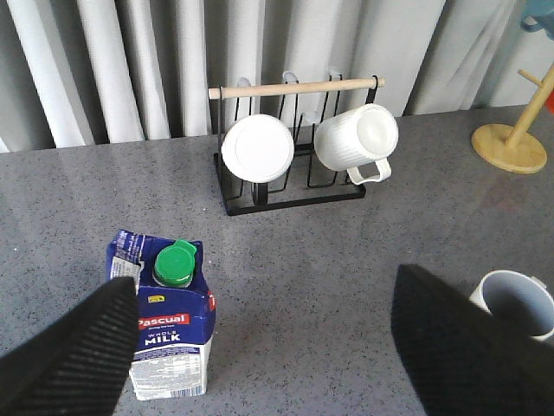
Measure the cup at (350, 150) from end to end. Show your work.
True span ≈ 11.8 cm
Opposite edges: (321, 161), (397, 134)
Apparent span = √((397 - 321)² + (161 - 134)²) = 81 px
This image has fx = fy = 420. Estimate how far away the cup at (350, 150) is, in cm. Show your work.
Depth = focal length · true span / apparent span = 420 · 11.8 / 81 = 61.2 cm
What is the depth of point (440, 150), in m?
0.797
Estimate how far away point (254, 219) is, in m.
0.648
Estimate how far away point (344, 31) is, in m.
0.705
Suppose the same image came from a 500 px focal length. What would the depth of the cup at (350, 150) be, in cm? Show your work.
Depth = focal length · true span / apparent span = 500 · 11.8 / 81 = 72.8 cm
